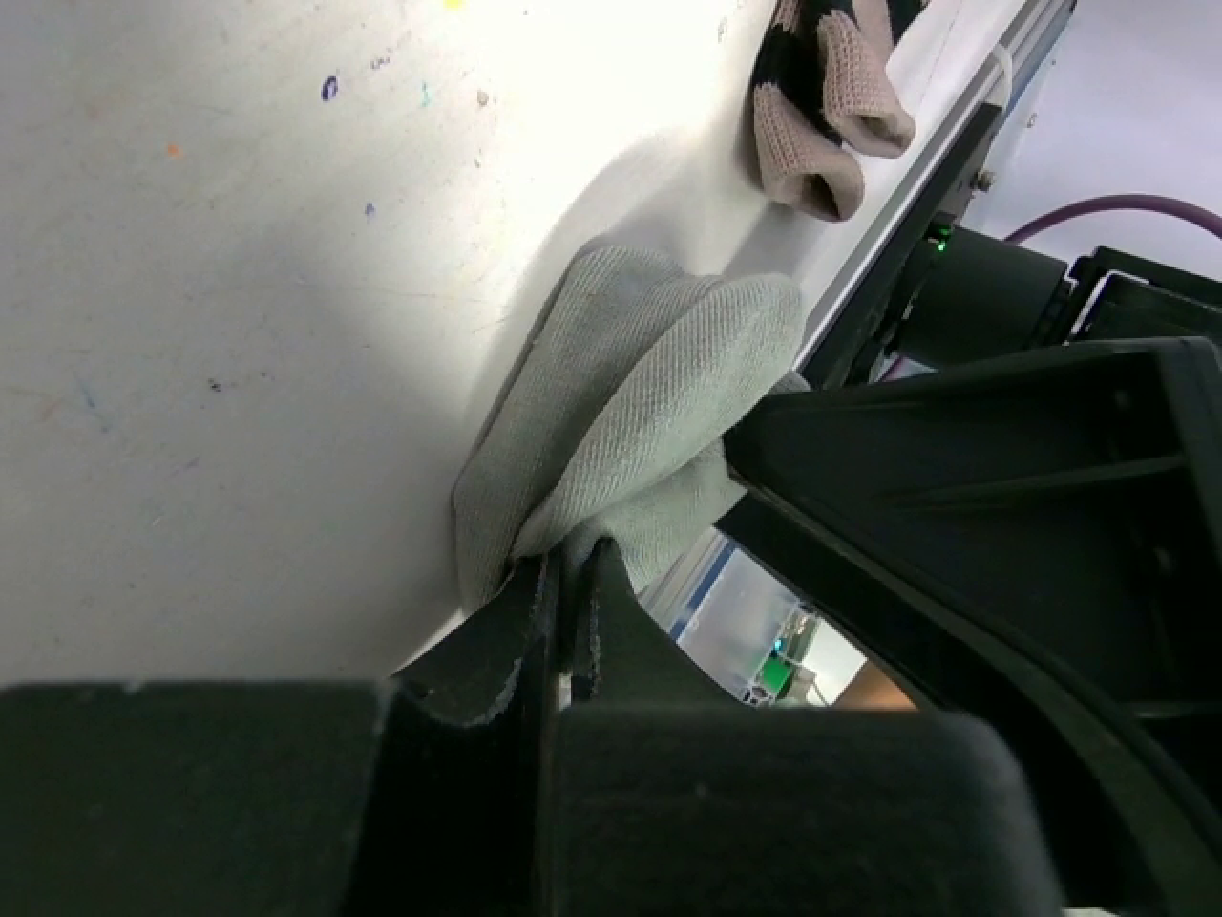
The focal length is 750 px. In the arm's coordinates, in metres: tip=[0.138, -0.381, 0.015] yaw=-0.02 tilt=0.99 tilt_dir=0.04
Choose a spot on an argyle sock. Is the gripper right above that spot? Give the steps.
Argyle sock: at (825, 96)
Going straight down, the gripper lands at: (578, 552)
Error right in the image: about 0.072 m
Error up in the image: about 0.066 m
Image right, in the arm's axes = (cos(yaw), sin(yaw)) = (cos(-0.02), sin(-0.02)) = (1.000, -0.020)
Image up, in the arm's axes = (-sin(yaw), cos(yaw)) = (0.020, 1.000)
Move = error right * image right + error up * image up = 0.072 * (1.000, -0.020) + 0.066 * (0.020, 1.000) = (0.073, 0.065) m
New position = tip + move = (0.138, -0.381) + (0.073, 0.065) = (0.211, -0.316) m
Distance to move = sqrt(0.073^2 + 0.065^2) = 0.098 m
Lined up (within 0.02 m)? 0.098 >= 0.02, so no
